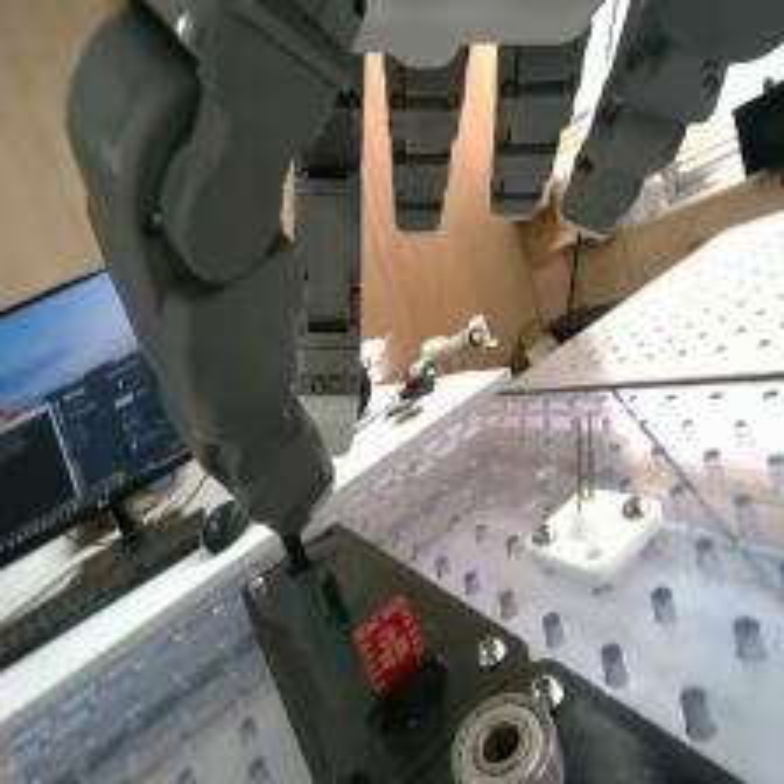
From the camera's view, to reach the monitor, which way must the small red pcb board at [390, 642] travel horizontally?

Left

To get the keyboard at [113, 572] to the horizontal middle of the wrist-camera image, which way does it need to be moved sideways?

Right

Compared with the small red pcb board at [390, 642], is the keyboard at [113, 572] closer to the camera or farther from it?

Farther

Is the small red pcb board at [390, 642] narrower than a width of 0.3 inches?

No

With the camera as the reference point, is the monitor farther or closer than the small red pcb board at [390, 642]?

Farther

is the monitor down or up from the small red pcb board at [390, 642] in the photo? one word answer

Up

